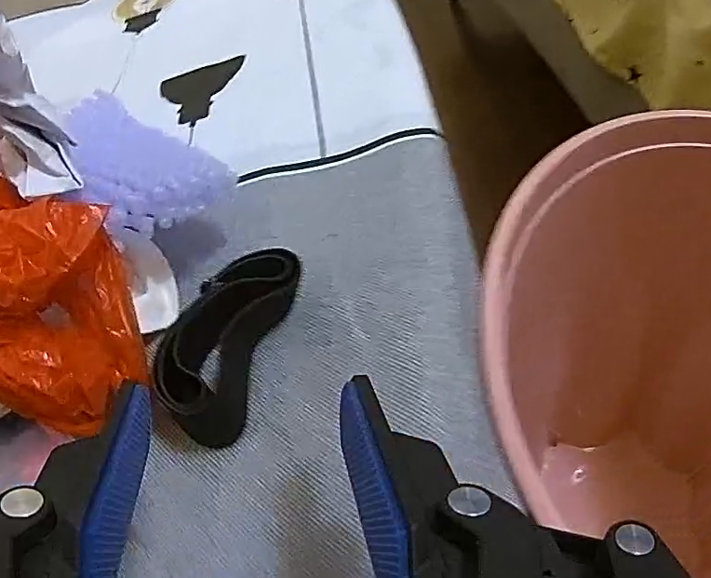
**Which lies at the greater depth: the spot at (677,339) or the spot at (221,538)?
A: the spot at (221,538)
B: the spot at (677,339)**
B: the spot at (677,339)

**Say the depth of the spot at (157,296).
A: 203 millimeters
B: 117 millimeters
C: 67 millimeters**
A: 203 millimeters

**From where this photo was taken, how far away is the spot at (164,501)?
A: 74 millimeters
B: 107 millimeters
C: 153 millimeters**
C: 153 millimeters

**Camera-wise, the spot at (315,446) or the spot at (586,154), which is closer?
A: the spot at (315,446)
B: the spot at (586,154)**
A: the spot at (315,446)

